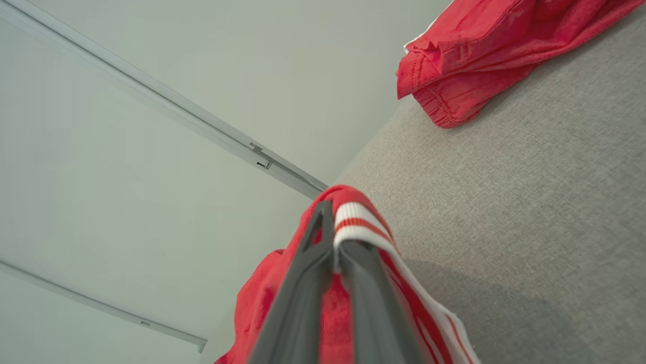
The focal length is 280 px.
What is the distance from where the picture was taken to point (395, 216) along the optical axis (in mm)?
242

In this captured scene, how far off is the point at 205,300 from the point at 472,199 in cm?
110.1

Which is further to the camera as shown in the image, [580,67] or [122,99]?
[122,99]

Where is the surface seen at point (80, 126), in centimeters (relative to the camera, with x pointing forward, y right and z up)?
(70.1, -61.1, 13.9)

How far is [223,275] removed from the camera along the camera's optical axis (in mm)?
973

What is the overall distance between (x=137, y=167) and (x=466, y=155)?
0.821 m

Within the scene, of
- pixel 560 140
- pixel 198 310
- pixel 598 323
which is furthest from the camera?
pixel 198 310

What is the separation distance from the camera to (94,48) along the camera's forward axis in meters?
0.609

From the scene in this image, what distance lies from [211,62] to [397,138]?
0.499 m

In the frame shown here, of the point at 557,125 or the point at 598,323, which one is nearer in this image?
the point at 598,323

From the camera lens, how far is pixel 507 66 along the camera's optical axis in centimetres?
18.3

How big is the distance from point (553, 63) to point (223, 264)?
0.975 metres

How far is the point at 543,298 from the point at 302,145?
637 millimetres

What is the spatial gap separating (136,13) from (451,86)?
0.660 metres

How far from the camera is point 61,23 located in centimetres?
58.1

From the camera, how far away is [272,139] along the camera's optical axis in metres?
0.718

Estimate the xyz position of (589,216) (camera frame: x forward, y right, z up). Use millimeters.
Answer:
(125, 123, -16)

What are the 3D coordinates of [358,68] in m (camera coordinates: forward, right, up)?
(0.626, 0.079, 0.250)

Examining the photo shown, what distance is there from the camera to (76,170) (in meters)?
0.764

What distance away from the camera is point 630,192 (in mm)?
116

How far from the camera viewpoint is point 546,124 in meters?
0.164

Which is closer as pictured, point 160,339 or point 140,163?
point 140,163

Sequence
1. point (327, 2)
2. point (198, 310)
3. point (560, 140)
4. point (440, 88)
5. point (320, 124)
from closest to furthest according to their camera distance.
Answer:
point (560, 140) → point (440, 88) → point (327, 2) → point (320, 124) → point (198, 310)
